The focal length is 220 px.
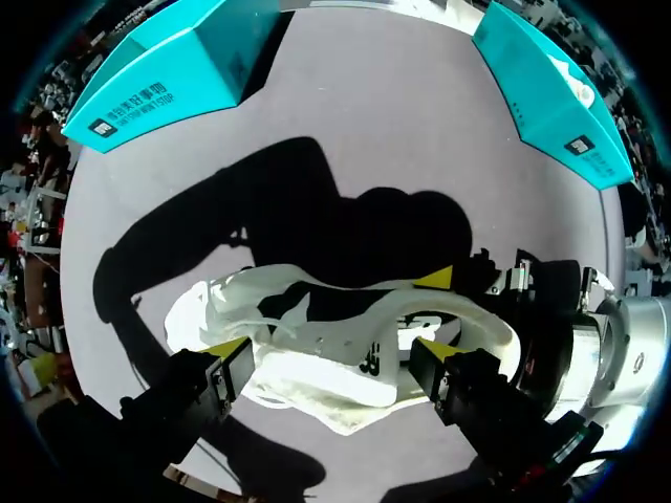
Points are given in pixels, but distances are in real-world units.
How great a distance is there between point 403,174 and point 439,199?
0.048 meters

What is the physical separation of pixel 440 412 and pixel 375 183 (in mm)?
201

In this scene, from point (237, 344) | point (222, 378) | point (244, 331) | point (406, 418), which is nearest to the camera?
point (222, 378)

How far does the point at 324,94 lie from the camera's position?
0.219 metres

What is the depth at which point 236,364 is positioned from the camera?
0.270 feet

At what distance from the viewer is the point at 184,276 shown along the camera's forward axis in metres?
0.214

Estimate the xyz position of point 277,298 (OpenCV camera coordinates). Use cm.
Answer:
(-4.0, 3.0, 15.3)

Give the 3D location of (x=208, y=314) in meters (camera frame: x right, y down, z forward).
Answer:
(-0.093, 0.043, 0.141)

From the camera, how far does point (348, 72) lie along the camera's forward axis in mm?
220

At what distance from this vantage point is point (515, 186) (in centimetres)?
21.0

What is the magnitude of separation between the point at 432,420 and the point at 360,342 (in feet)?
0.700

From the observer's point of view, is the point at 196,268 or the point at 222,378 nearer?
the point at 222,378

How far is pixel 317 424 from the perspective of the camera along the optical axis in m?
0.203

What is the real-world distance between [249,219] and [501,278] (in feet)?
0.786

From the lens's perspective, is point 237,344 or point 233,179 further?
point 233,179

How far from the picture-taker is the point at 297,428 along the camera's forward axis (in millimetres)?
203

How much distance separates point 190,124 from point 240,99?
0.082 meters

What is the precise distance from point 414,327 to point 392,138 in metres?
0.195

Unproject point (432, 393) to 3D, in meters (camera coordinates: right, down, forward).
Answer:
(0.041, 0.057, 0.073)

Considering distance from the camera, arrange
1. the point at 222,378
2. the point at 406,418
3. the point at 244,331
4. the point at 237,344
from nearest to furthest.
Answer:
1. the point at 222,378
2. the point at 237,344
3. the point at 244,331
4. the point at 406,418

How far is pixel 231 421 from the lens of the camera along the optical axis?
204mm

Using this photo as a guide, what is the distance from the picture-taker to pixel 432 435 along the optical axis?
19.8 centimetres
